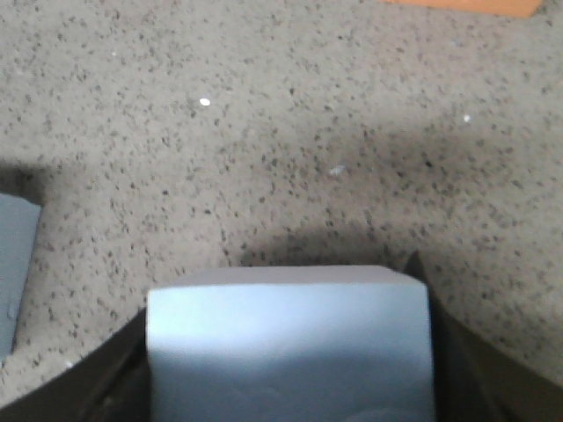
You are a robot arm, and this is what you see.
Of point (218, 168) and point (228, 353), which lies nearer to the camera? Use a full sentence. -> Between point (218, 168) and point (228, 353), the one closer to the camera is point (228, 353).
Looking at this photo, what's the depth of point (442, 257)? Use a full sentence. -> Relative to the camera, point (442, 257) sits at a depth of 16.0 centimeters.
Estimate the camera's range to point (422, 235). Tell me briefly. -> Point (422, 235) sits 16.2 centimeters from the camera.
Point (429, 253) is less than 8 centimeters from camera, true? Return a boolean. -> False
How far away does point (47, 154) sit from the point where this was shot? Tell me briefly. -> The range from the camera to point (47, 154) is 18.2 centimeters.
i need the depth for point (261, 69)
Tell me briefly. -> The distance between the lens and point (261, 69) is 17.9 centimeters.
